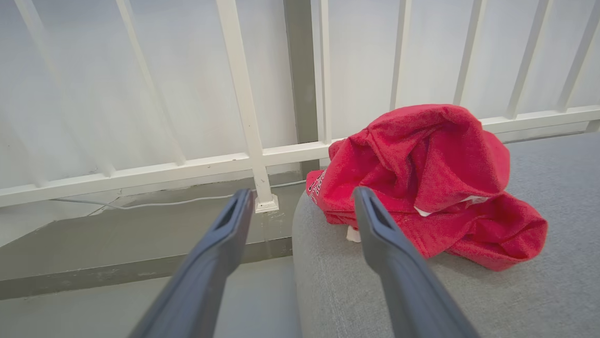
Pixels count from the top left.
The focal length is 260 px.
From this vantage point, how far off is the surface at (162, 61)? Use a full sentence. The surface at (162, 61) sits 77.3 cm from the camera.
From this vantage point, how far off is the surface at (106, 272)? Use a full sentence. The surface at (106, 272) sits 64.4 cm from the camera.
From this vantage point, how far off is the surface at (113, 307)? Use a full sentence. The surface at (113, 307) sits 61.2 cm from the camera.
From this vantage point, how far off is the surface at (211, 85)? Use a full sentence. The surface at (211, 85) sits 82.6 cm from the camera.
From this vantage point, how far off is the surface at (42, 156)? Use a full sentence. The surface at (42, 156) sits 81.3 cm from the camera.
